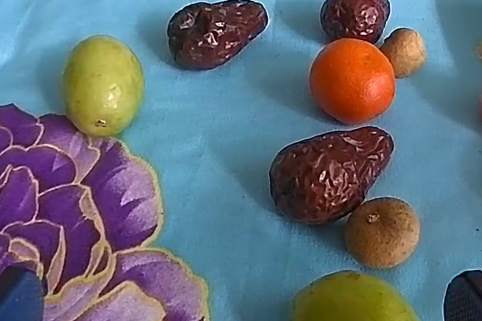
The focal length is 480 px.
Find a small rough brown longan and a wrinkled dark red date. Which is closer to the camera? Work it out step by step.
Small rough brown longan: at (382, 233), depth ≈ 15.4 cm
Wrinkled dark red date: at (207, 34), depth ≈ 22.1 cm
Comparison: 15.4 < 22.1
Closer: small rough brown longan
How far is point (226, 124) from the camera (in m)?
0.210
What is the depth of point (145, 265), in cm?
16.4
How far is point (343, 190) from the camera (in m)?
0.163
